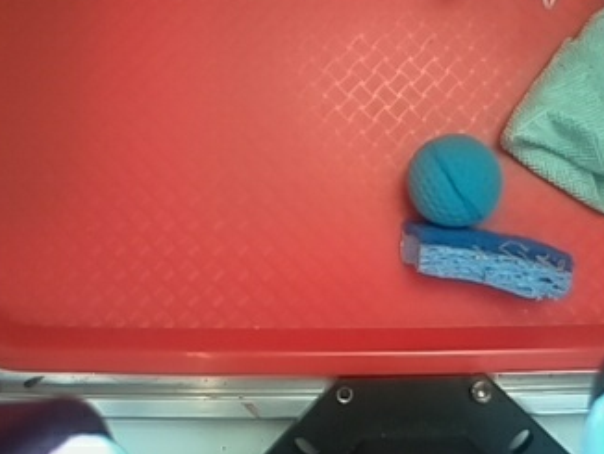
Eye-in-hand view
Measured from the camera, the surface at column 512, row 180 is 11.2 in away.
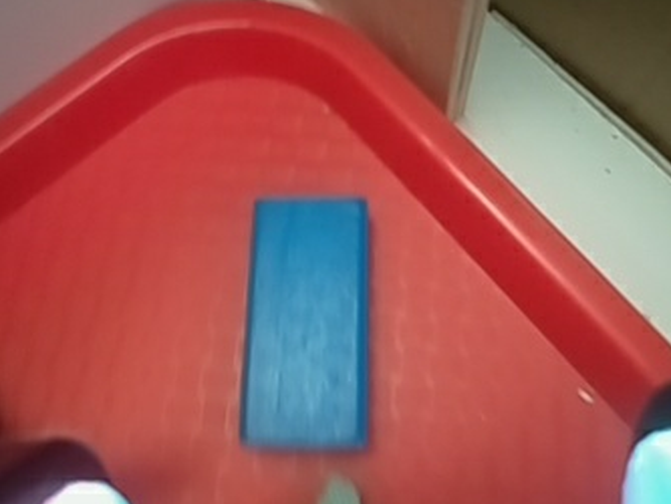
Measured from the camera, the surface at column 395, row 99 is 7.1 in away.
